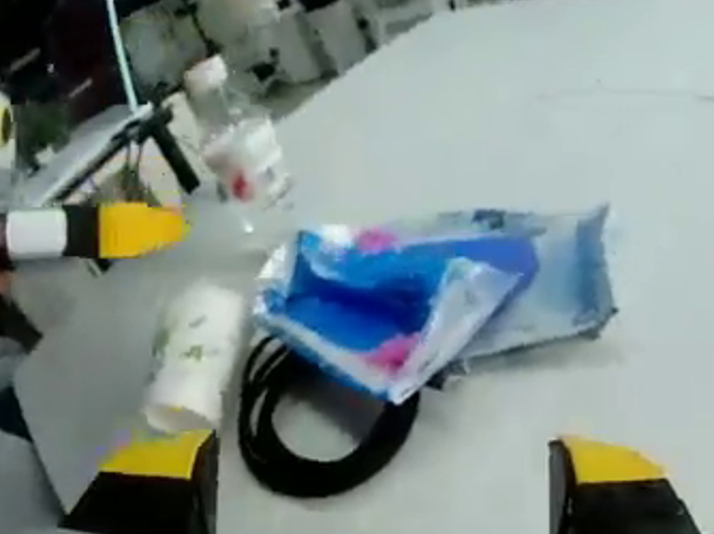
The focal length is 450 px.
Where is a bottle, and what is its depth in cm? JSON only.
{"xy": [240, 148], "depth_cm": 33.3}
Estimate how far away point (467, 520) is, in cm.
16.4
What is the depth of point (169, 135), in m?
0.69
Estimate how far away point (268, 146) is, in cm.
35.0
